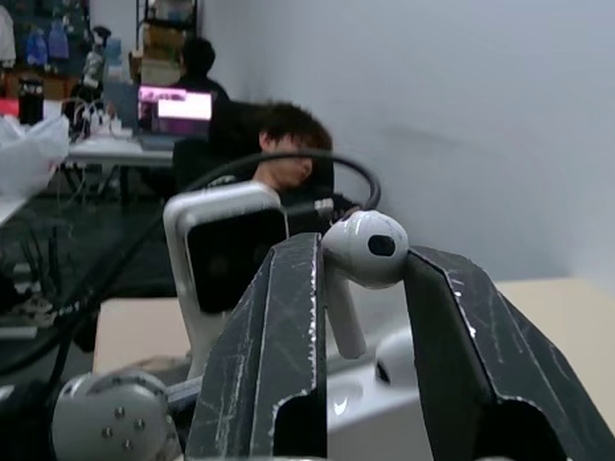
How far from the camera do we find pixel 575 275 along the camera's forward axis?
34.82 inches

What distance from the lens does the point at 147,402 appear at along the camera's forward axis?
25.7 centimetres

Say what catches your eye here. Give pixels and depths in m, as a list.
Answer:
- earbud (360, 256): 0.097 m

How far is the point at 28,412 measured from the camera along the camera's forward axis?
0.269 meters

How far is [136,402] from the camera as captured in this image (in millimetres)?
257

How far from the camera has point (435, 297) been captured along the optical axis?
0.253 feet

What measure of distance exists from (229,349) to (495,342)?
0.109 ft

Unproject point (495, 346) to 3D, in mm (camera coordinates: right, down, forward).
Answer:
(24, 15, 64)

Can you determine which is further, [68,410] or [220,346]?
[68,410]

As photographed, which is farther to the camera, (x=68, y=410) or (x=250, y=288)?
(x=68, y=410)

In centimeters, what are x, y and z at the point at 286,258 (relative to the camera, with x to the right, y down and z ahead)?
(-0.3, 0.4, 8.3)

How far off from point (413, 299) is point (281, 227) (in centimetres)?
12.9

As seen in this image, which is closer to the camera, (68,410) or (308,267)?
(308,267)

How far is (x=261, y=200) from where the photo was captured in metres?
0.212

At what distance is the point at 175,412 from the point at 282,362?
221 mm

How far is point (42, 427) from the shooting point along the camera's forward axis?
264 mm

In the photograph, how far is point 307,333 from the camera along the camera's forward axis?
0.065 meters
